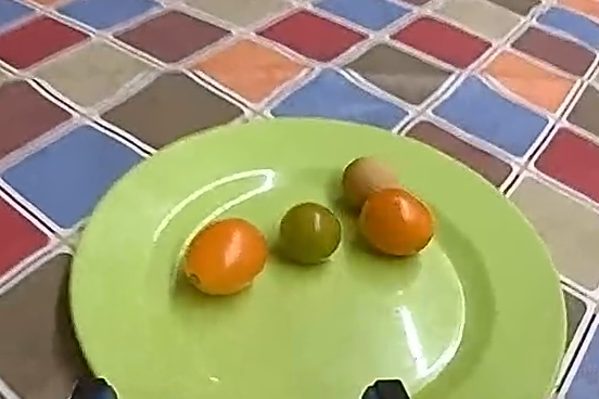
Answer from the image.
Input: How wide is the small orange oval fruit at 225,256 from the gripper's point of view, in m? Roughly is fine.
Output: 0.03 m.
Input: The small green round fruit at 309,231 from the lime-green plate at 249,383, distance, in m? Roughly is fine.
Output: 0.08 m.
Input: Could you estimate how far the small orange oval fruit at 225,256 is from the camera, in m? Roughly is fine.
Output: 0.28 m.
